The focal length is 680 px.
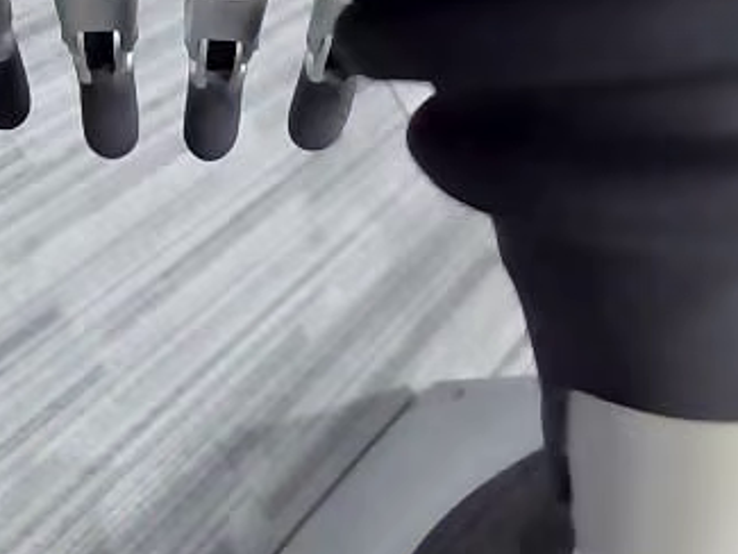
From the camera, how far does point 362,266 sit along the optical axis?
0.79 meters

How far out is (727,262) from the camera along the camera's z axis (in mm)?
62

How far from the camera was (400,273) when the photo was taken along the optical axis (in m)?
0.83

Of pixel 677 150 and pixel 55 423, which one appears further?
pixel 55 423

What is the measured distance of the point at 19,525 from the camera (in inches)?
20.60

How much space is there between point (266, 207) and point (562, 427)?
64.8 centimetres

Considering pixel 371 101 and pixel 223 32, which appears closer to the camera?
pixel 223 32

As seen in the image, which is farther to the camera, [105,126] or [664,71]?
[105,126]

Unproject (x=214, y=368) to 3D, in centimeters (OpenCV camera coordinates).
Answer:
(-15.0, 8.9, 65.5)

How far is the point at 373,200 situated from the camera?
32.09 inches

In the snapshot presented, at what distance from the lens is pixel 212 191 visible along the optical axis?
677 mm

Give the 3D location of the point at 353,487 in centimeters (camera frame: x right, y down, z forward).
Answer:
(-1.9, 21.1, 71.4)

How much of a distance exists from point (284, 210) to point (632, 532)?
0.66 meters

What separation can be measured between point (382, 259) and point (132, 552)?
409mm

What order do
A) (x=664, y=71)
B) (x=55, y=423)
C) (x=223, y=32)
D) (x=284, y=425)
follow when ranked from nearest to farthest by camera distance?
(x=664, y=71)
(x=223, y=32)
(x=55, y=423)
(x=284, y=425)

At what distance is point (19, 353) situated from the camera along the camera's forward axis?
21.18 inches

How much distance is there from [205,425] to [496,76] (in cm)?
62.3

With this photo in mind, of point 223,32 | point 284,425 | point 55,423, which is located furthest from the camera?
point 284,425

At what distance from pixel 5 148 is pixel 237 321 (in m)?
0.27

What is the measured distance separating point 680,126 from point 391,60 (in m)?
0.03

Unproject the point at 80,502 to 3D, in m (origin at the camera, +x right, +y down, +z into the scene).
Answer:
(-0.242, 0.190, 0.557)

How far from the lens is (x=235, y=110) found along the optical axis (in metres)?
0.17

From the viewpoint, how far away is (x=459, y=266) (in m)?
0.89
